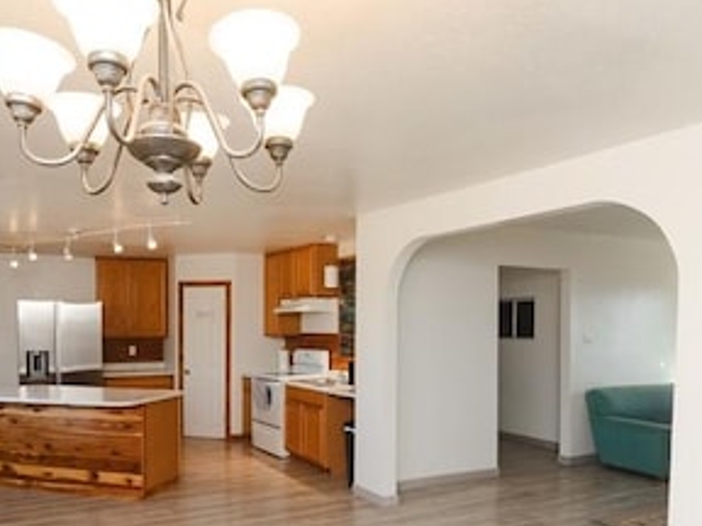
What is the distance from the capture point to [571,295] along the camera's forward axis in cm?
655

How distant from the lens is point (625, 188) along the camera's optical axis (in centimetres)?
314

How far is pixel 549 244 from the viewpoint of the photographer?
6315mm

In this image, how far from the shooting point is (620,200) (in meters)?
3.17

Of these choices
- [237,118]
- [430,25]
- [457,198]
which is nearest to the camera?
[430,25]

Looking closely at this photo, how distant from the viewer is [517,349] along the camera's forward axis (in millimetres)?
7573

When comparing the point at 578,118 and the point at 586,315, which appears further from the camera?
the point at 586,315

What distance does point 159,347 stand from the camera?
315 inches

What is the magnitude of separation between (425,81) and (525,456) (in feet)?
17.5

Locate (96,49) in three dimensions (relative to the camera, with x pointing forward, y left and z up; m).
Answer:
(1.17, 0.48, 0.39)

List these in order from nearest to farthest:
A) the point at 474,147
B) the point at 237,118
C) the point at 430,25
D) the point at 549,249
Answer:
the point at 430,25
the point at 237,118
the point at 474,147
the point at 549,249

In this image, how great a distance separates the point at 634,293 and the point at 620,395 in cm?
143

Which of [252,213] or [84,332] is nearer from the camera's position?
[252,213]

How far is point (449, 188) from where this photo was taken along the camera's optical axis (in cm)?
417

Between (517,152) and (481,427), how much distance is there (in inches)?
122

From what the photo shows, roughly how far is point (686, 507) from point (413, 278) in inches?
113

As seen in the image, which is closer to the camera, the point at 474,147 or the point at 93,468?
the point at 474,147

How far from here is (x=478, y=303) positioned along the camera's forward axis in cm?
563

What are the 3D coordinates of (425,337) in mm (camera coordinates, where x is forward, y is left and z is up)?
(5315, -616, -670)

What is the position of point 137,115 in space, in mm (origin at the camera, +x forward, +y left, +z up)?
(1477, 508, 337)

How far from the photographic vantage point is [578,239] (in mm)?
6585

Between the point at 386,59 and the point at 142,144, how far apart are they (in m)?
1.06

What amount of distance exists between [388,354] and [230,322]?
10.9ft
